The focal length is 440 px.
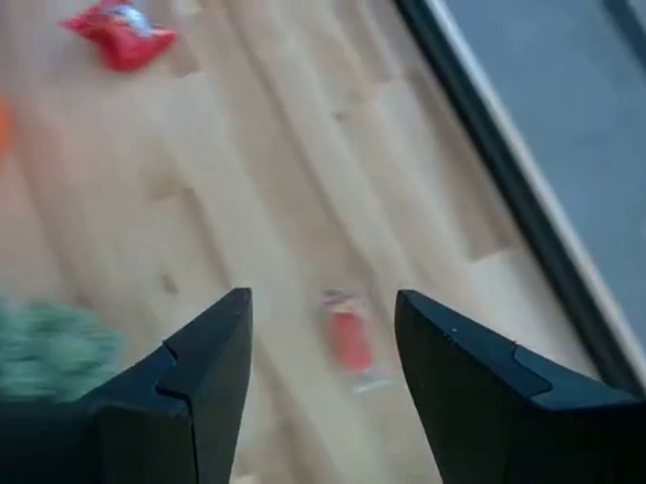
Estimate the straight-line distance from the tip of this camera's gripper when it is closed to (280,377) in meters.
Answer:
0.242

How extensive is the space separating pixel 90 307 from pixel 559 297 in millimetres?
371

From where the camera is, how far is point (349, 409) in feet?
1.095

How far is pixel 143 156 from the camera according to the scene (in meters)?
0.355

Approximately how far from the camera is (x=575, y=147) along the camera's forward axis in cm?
132.8

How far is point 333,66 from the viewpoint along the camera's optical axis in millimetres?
383

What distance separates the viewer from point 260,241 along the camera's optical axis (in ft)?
1.151

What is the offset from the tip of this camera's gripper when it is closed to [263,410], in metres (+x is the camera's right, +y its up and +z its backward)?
(-0.049, -0.109, -0.218)

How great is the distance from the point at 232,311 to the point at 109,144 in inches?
12.78

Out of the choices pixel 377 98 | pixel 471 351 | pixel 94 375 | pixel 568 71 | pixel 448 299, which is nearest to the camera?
pixel 471 351

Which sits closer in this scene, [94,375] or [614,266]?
[94,375]

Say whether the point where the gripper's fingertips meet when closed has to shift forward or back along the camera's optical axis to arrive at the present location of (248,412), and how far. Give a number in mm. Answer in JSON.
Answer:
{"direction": "forward", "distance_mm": 217}

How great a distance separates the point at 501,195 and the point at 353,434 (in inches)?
8.89

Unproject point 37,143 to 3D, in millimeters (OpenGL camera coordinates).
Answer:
(-240, 83, -349)

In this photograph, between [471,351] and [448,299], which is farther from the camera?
[448,299]

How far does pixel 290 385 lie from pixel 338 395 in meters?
0.038

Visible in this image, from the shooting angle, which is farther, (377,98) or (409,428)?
(377,98)

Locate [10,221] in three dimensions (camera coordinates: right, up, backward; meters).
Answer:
(-0.254, 0.017, -0.336)

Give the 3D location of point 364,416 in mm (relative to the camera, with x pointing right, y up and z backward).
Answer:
(30, -132, -334)

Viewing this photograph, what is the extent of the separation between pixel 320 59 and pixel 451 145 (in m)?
0.136

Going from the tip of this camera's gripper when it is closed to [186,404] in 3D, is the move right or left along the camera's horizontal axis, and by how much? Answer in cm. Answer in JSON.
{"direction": "left", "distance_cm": 2.1}

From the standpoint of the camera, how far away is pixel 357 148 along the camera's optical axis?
37.1 cm

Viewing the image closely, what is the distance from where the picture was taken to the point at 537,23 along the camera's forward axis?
4.574 ft

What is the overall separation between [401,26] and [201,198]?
0.236 m

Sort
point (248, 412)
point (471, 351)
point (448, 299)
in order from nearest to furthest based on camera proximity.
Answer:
point (471, 351)
point (248, 412)
point (448, 299)

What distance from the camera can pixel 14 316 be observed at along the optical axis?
22.3 centimetres

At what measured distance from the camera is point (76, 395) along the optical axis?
22.5 centimetres
